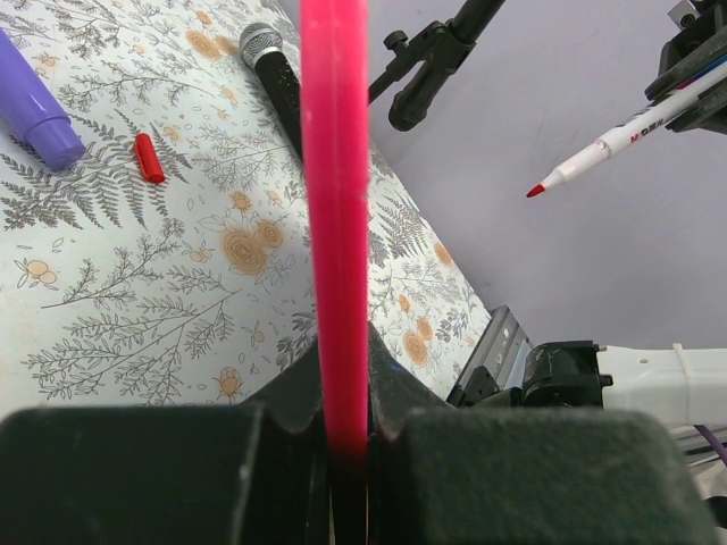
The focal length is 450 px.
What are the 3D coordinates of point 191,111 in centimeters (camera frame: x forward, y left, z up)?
(41.3, 15.2, 15.4)

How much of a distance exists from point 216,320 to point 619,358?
35.1cm

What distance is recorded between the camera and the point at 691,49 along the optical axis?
0.707ft

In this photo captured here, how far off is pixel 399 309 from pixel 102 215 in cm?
31.3

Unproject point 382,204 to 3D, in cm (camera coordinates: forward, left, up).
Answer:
(60.2, -3.7, 9.7)

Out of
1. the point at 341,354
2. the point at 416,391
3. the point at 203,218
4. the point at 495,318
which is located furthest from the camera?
the point at 495,318

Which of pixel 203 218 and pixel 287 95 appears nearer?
pixel 203 218

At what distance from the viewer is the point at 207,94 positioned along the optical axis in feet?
1.455

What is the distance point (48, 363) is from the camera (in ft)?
0.762

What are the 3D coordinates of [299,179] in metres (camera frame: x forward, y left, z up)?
(0.486, 0.060, 0.105)

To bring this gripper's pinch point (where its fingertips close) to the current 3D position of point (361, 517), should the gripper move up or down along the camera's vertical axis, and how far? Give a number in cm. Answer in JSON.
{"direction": "down", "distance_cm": 2.6}

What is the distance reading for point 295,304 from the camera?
0.389m

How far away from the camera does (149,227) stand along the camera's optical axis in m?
0.319

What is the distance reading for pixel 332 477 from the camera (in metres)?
0.077

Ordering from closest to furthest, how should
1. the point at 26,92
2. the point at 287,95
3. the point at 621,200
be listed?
1. the point at 26,92
2. the point at 287,95
3. the point at 621,200

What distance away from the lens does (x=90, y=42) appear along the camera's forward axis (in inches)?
14.39

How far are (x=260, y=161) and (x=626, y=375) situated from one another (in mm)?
395

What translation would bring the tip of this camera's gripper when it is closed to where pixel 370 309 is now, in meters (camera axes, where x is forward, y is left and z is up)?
(0.317, -0.018, -0.016)

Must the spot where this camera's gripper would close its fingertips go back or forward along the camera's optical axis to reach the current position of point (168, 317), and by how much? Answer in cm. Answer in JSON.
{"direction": "forward", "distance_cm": 14.6}

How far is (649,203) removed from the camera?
585mm

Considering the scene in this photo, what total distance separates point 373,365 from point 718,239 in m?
0.657

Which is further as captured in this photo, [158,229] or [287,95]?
[287,95]

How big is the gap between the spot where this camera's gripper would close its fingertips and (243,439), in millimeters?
111

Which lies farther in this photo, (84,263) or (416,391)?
(84,263)

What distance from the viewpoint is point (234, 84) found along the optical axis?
1.601 feet

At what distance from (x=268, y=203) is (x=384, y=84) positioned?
21.4 cm

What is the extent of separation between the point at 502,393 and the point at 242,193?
33.0 centimetres
